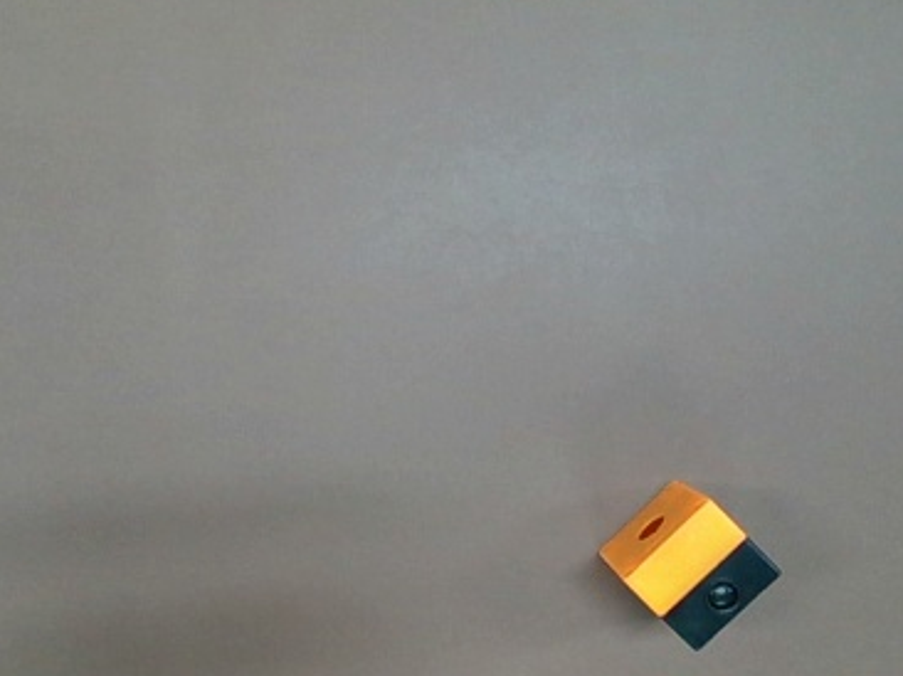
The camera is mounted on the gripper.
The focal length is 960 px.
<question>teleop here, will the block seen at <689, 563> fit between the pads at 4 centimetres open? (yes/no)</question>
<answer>No.</answer>
